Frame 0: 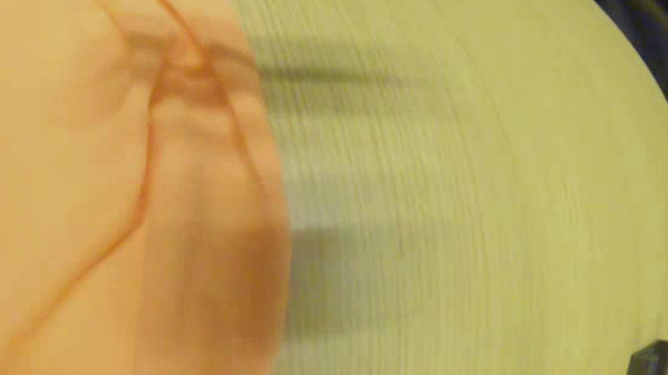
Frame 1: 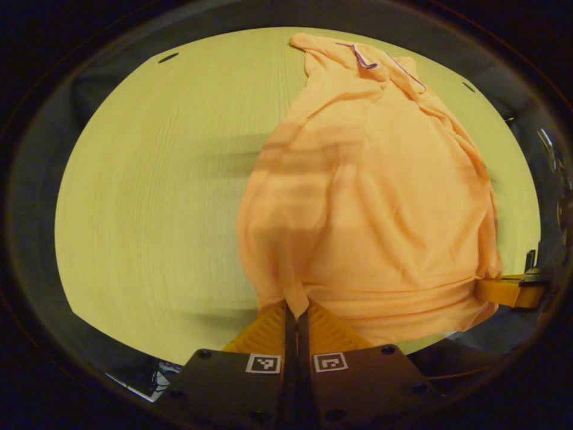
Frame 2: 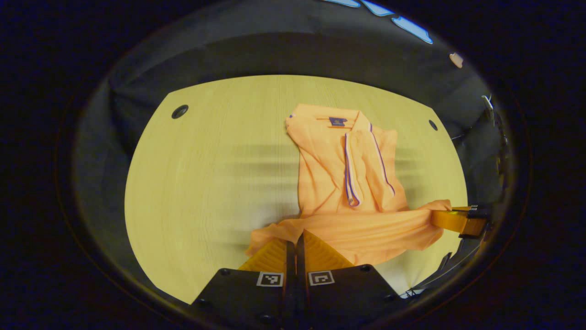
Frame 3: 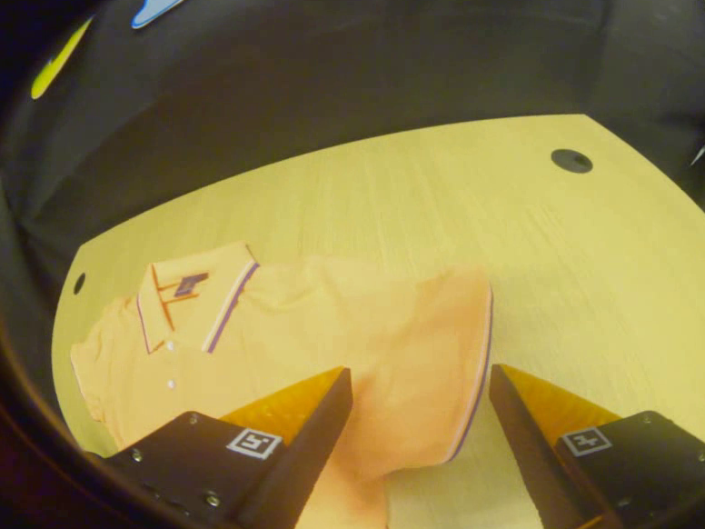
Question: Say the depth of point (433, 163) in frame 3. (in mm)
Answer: 321 millimetres

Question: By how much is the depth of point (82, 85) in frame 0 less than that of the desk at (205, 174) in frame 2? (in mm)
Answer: 139 millimetres

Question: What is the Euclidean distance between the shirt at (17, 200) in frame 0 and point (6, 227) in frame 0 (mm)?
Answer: 12 millimetres

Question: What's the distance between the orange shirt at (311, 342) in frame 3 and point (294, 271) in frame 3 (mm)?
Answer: 83 millimetres

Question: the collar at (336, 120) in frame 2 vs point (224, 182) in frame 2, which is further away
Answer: the collar at (336, 120) in frame 2

